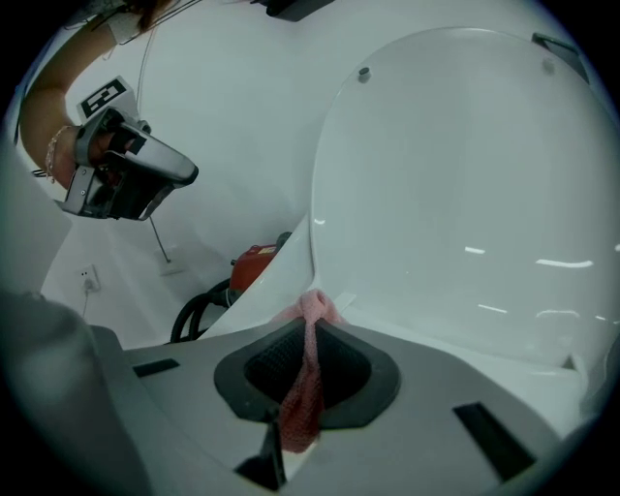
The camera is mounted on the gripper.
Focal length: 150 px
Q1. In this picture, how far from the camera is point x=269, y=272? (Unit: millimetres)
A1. About 164 millimetres

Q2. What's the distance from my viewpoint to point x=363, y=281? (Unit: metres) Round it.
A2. About 0.13 metres

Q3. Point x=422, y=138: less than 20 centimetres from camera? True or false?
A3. True

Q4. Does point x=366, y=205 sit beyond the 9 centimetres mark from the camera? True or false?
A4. True

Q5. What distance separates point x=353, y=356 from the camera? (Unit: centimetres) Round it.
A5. About 6 centimetres

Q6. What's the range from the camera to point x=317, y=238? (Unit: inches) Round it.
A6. About 6 inches

